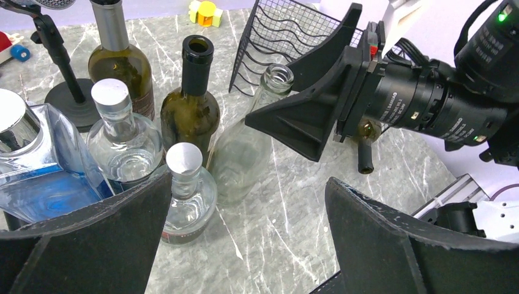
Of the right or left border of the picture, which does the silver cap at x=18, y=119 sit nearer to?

Left

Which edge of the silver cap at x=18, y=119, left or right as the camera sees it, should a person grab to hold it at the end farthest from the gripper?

Left

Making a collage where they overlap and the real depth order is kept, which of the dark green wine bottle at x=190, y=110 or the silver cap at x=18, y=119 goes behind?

The dark green wine bottle

